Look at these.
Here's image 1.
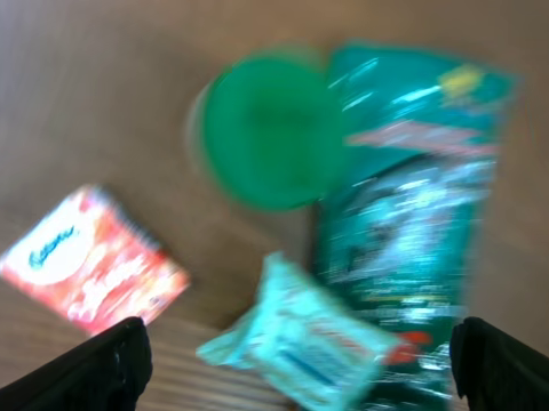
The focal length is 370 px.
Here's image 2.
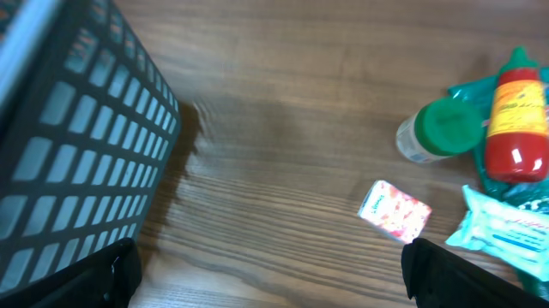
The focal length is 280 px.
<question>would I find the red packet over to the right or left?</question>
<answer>Right.</answer>
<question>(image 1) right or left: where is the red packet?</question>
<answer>Left.</answer>
